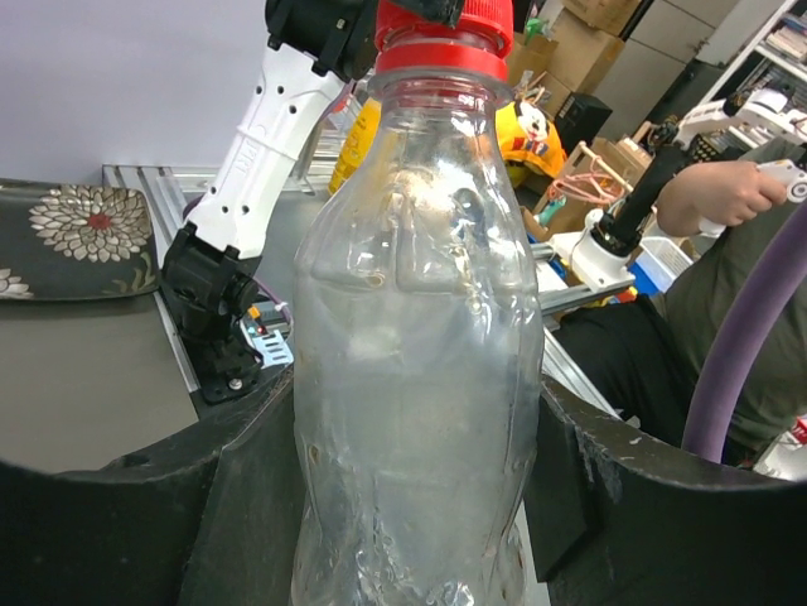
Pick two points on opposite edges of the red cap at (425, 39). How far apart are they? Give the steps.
True size ≈ 2.8 cm
Edge pixels: (376, 39), (512, 39)
Apparent size = 512 − 376 = 136 px
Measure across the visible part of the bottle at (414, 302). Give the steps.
True size ≈ 5.0 cm
Edge pixels: (295, 302), (537, 304)
Apparent size = √((537 − 295)² + (304 − 302)²) = 242 px
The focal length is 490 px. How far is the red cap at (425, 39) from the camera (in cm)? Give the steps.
Depth = focal length × true size ÷ apparent size = 490 × 2.8 ÷ 136 = 10.1 cm
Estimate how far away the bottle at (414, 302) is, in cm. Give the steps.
Depth = focal length × true size ÷ apparent size = 490 × 5.0 ÷ 242 = 10.1 cm
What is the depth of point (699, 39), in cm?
360.6
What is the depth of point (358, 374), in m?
0.095
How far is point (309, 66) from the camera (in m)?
0.410
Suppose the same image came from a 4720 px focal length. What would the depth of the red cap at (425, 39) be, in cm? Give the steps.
Depth = focal length × true size ÷ apparent size = 4720 × 2.8 ÷ 136 = 97.2 cm
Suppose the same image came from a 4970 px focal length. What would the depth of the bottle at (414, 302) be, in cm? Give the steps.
Depth = focal length × true size ÷ apparent size = 4970 × 5.0 ÷ 242 = 102.7 cm
